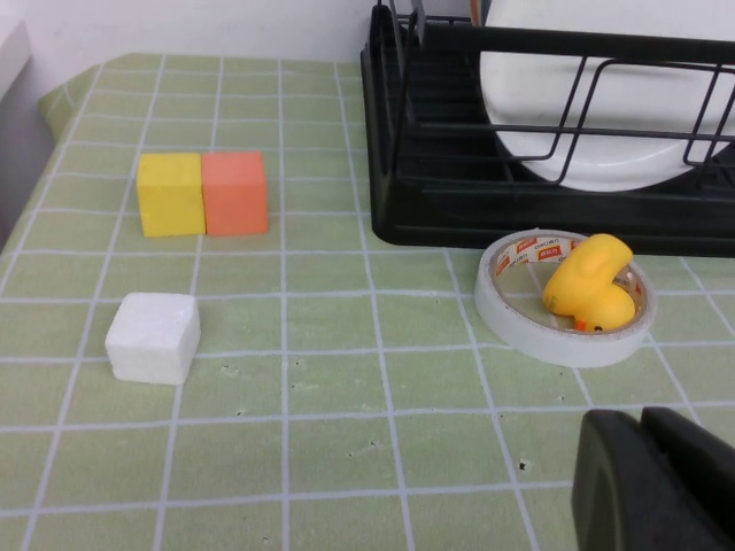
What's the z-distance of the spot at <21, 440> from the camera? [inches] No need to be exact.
About 12 inches.
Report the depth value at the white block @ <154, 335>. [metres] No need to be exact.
About 0.33 metres.
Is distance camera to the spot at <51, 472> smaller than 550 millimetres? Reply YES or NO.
YES.
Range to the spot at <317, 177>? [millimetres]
About 498 millimetres.
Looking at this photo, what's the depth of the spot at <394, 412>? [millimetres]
About 337 millimetres.
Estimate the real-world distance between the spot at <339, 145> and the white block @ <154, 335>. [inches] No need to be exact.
About 10 inches.
